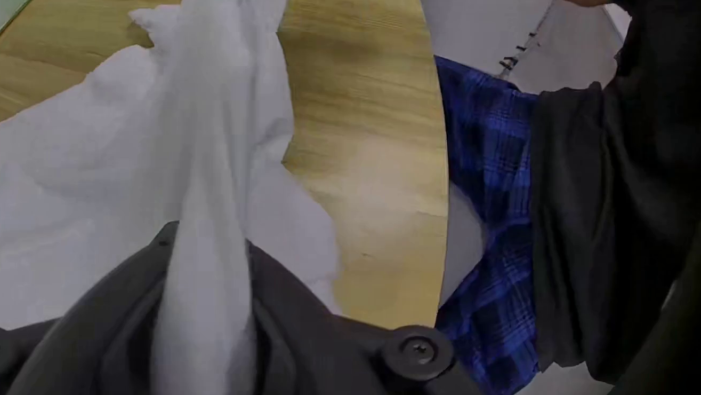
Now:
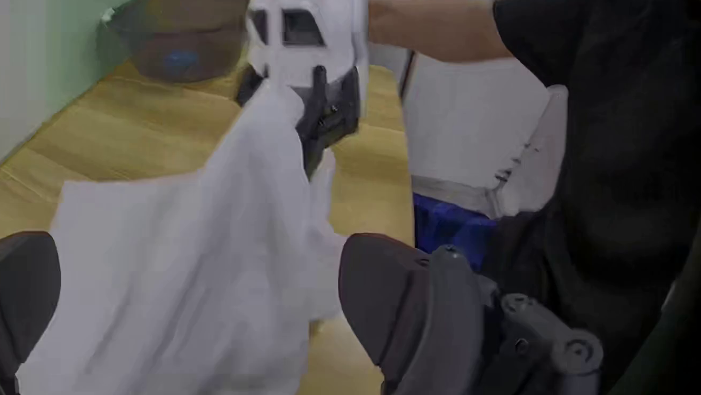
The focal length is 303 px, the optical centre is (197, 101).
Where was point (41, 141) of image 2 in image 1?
[6, 41]
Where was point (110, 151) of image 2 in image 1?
[79, 33]
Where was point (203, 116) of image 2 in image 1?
out of view
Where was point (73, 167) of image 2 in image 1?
[41, 59]
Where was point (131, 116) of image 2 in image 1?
out of view
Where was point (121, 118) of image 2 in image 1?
out of view
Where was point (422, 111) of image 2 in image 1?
out of view
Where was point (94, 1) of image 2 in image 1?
out of view
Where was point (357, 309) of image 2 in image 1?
on the gripper
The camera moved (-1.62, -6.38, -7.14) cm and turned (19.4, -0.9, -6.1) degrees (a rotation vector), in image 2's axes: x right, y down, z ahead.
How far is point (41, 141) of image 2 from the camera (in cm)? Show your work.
Same point in image 1: (6, 41)
Lens distortion: too large to triangulate
Depth ≈ 59.2 cm
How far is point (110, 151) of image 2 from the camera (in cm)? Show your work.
Same point in image 1: (79, 33)
Lens distortion: too large to triangulate
Depth ≈ 55.2 cm
